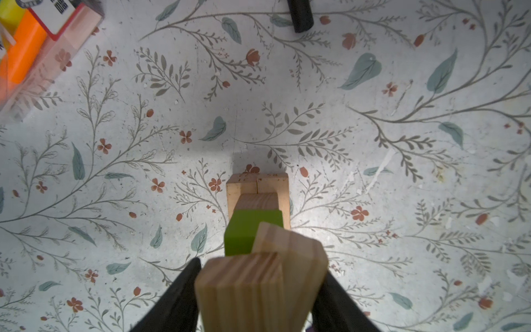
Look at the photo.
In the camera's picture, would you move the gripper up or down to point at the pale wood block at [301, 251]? up
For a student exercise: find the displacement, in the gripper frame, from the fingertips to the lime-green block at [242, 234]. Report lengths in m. left 0.006, then up 0.017, then forward 0.005
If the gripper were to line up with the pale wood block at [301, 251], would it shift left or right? right
